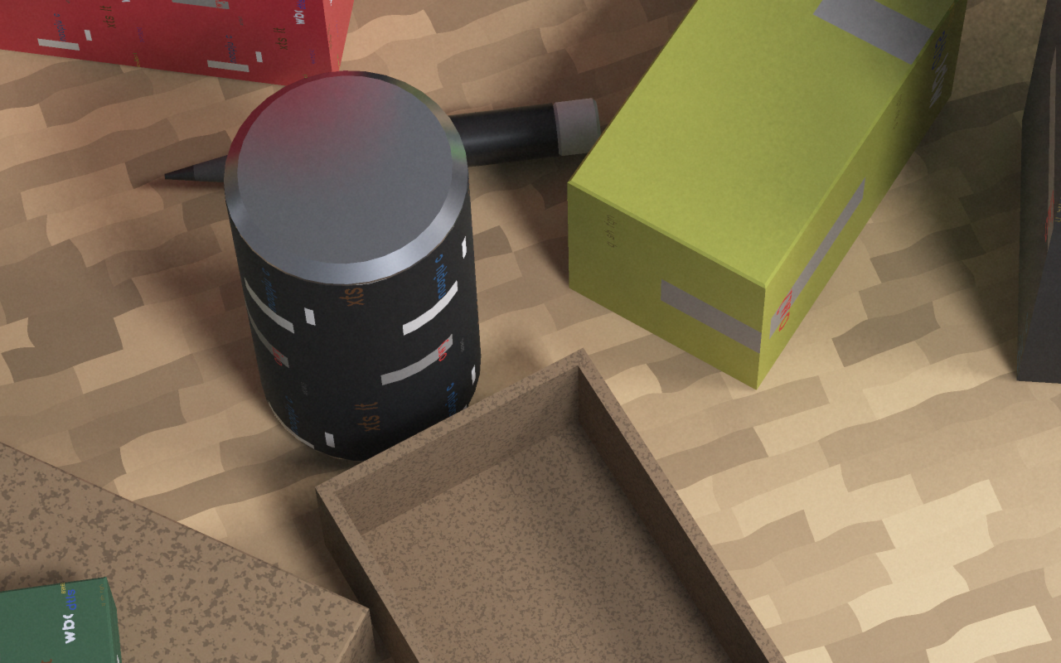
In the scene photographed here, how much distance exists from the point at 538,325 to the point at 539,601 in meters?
0.091

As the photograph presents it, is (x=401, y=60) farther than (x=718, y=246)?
Yes

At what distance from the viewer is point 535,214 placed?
3.577 ft

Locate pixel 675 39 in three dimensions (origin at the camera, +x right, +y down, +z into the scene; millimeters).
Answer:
(42, -85, 1039)

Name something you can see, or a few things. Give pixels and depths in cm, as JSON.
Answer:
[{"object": "box", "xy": [754, 166], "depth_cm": 101.9}]

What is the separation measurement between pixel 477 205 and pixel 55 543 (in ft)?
0.581

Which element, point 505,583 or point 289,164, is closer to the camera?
point 289,164

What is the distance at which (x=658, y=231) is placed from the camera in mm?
1011

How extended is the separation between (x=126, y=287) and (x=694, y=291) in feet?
0.582

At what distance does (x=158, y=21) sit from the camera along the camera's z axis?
1.089 meters

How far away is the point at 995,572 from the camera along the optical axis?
103.5cm

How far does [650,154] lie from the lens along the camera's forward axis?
3.352ft

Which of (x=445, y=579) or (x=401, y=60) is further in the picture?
(x=401, y=60)

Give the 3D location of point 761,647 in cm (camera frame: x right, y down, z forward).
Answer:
(6.4, 8.7, 98.2)

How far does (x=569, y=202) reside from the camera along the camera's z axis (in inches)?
40.51

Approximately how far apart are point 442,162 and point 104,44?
7.38 inches

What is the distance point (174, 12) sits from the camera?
42.60 inches

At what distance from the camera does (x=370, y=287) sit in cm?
95.1
